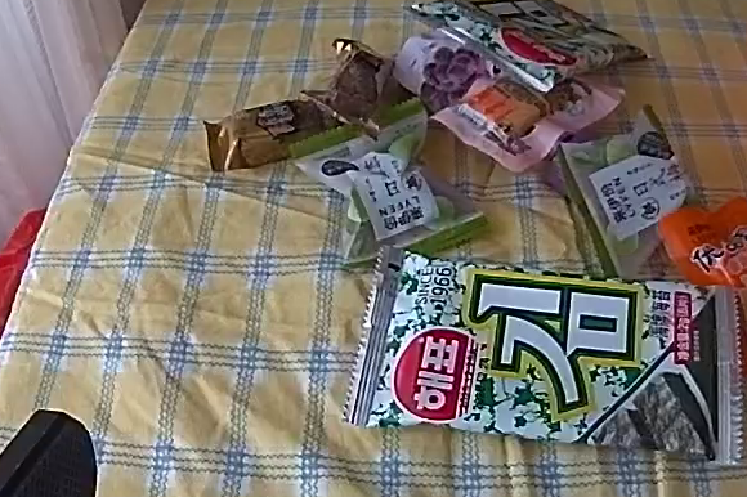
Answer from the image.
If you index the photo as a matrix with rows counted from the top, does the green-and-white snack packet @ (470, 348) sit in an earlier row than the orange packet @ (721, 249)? no
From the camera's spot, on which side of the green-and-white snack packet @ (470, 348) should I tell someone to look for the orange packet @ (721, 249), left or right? right
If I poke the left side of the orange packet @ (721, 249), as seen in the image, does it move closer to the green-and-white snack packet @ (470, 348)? no
